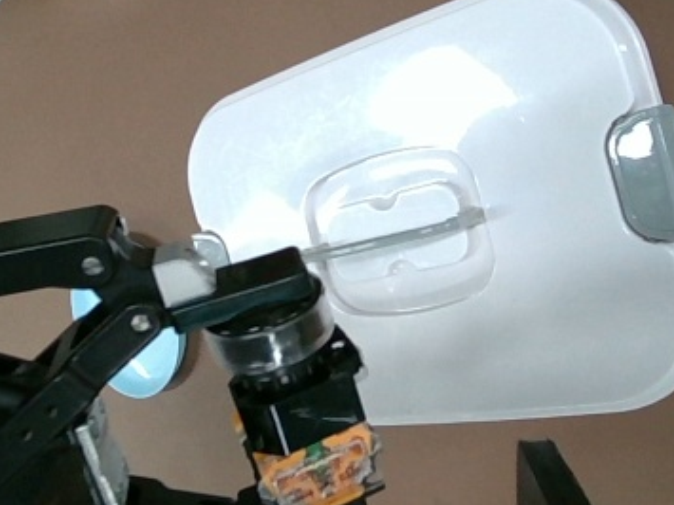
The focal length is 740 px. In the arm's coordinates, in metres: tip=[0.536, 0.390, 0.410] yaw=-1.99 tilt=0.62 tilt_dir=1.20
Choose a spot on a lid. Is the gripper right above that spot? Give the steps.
Lid: pixel (473, 168)
Where the gripper would land: (330, 437)
Error right in the picture: about -0.083 m (measured in the arm's xy plane; from this camera angle, the point appears right of the landing spot)
Error up in the picture: about 0.034 m
Picture right, in the arm's axes = (cos(yaw), sin(yaw)) = (cos(-1.99), sin(-1.99)) = (-0.407, -0.913)
Picture up, in the arm's axes = (-sin(yaw), cos(yaw)) = (0.913, -0.407)
Move = error right * picture right + error up * picture up = -0.083 * (-0.407, -0.913) + 0.034 * (0.913, -0.407) = (0.065, 0.062) m
Goal = tip + move = (0.536, 0.390) + (0.065, 0.062) = (0.601, 0.452) m
Distance to move = sqrt(0.065^2 + 0.062^2) = 0.090 m
Lined up (within 0.02 m)? 0.090 >= 0.02, so no
